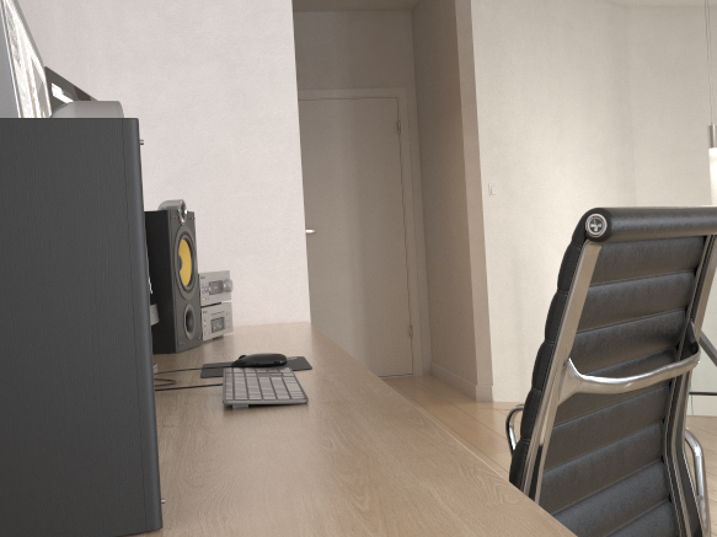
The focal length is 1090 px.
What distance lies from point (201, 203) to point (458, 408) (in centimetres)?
333

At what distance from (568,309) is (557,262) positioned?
20.0 ft

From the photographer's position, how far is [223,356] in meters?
2.36

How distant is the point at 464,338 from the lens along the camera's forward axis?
6867 millimetres

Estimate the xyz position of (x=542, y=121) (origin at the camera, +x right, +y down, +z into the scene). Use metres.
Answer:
(1.22, -0.97, 7.11)

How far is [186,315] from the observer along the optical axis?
104 inches

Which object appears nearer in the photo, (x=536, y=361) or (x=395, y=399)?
(x=536, y=361)

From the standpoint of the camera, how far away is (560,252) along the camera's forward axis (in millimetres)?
7229

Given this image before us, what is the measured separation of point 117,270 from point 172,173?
2.49m

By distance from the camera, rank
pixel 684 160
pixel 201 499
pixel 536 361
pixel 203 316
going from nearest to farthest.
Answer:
pixel 201 499
pixel 536 361
pixel 203 316
pixel 684 160

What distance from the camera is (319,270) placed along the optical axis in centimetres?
796

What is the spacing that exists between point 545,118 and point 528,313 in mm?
1324

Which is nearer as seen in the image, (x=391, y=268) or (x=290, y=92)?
(x=290, y=92)

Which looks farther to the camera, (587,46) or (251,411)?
(587,46)

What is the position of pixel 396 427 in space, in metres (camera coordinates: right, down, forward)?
(0.05, 0.19, 1.30)

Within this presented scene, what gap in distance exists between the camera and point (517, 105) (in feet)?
22.5

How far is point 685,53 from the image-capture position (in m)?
8.28

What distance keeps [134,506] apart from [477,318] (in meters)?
5.74

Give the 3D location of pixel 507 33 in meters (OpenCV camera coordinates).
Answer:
(0.94, -1.48, 6.78)

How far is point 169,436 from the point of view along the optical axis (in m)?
1.35

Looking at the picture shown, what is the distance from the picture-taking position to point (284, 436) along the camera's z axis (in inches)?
50.6

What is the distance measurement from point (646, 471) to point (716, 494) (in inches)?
99.7

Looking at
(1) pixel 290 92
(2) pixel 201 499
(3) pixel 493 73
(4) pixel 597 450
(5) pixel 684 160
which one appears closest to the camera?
(2) pixel 201 499
